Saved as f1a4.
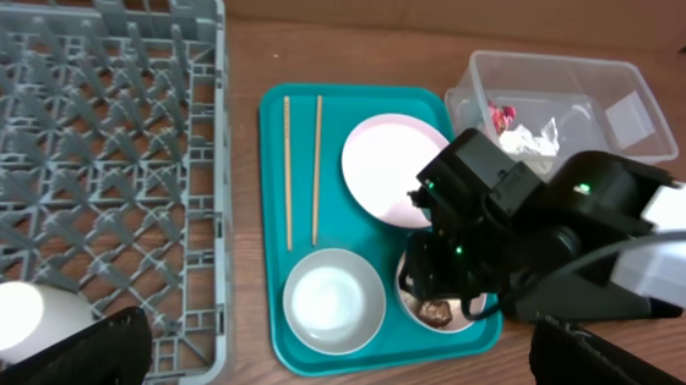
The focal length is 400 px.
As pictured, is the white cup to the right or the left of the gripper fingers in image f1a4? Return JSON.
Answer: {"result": "left"}
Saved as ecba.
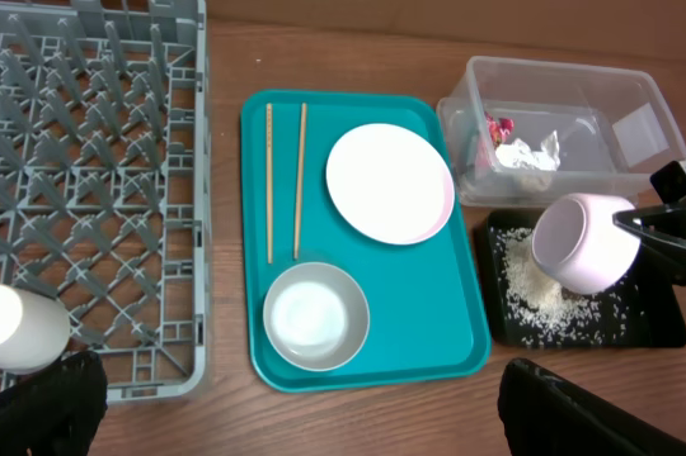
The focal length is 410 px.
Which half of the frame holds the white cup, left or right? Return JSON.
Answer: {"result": "right"}
